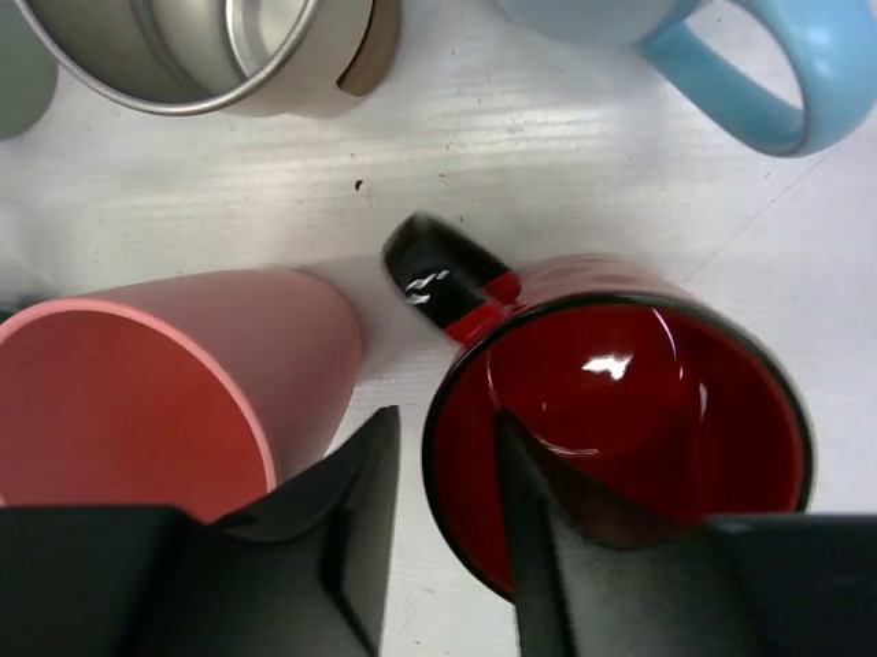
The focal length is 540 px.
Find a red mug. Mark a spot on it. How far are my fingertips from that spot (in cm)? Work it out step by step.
Where the fingertips would meet: pixel (444, 401), depth: about 14.9 cm
Red mug: pixel (628, 377), depth: about 19.2 cm
Forward = object depth - fingertip depth = 19.2 - 14.9 = 4.3 cm
Right of the fingertips: about 6.5 cm
Down from the fingertips: about -0.4 cm
Straight-line distance = sqrt(forward^2 + right^2 + down^2) = sqrt(4.3^2 + 6.5^2 + (-0.4)^2) = 7.8 cm
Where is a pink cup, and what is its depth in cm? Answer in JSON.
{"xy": [189, 393], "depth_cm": 19.1}
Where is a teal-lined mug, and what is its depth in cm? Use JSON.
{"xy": [826, 37], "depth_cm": 8.9}
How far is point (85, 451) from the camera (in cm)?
15.0
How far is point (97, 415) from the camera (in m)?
0.155
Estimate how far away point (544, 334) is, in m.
0.192
